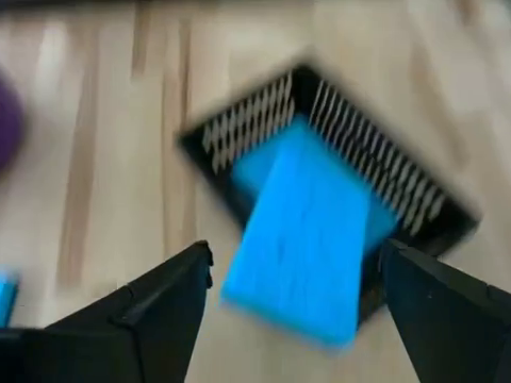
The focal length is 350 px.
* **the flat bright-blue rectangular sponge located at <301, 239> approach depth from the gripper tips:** 56mm
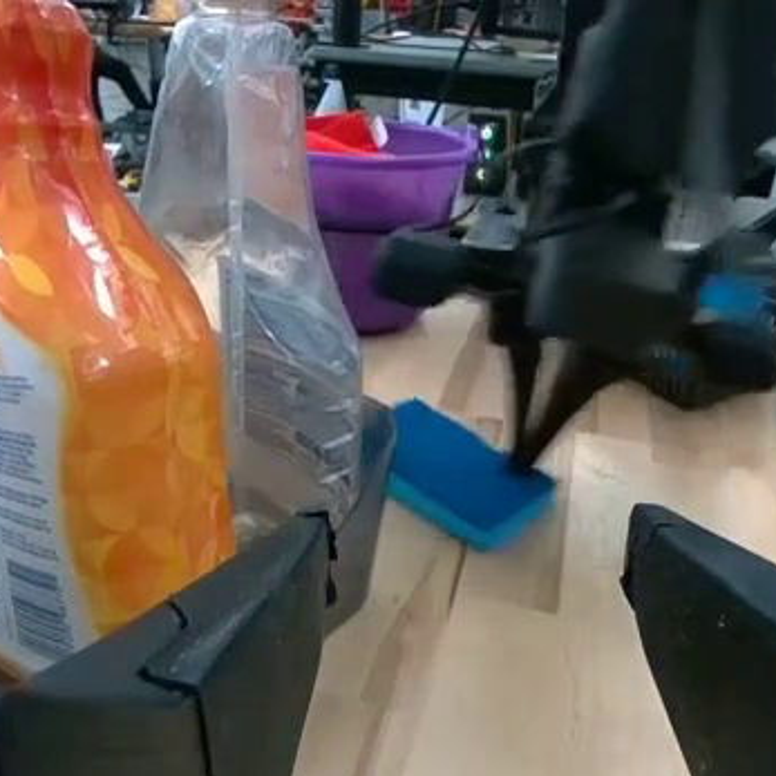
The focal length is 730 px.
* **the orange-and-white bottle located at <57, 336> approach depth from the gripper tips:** 86mm
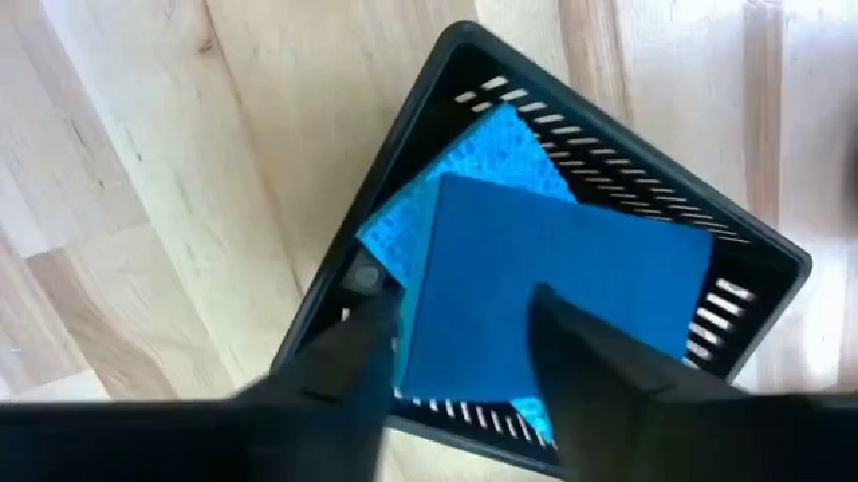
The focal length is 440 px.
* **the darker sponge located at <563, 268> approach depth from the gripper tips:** 24mm
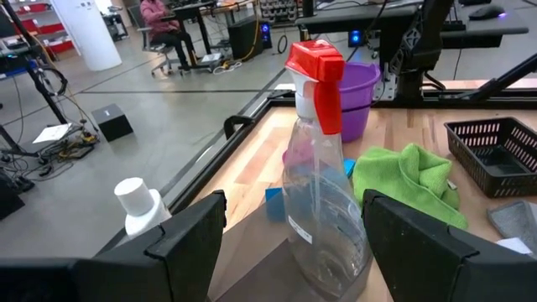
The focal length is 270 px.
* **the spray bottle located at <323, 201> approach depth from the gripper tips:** 119mm
